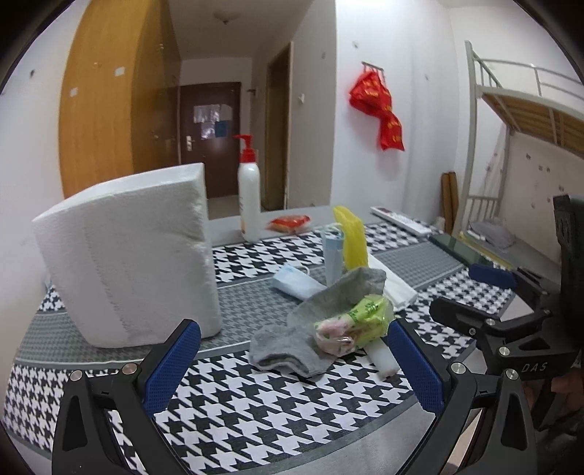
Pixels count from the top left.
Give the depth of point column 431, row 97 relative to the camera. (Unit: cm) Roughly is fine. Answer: 138cm.
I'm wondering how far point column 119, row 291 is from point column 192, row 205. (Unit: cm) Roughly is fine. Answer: 11cm.
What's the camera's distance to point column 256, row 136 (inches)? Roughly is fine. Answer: 118in.
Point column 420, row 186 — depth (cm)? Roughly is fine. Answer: 178cm.
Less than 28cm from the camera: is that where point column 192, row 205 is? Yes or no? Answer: Yes.
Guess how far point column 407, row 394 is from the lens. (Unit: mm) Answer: 156mm.
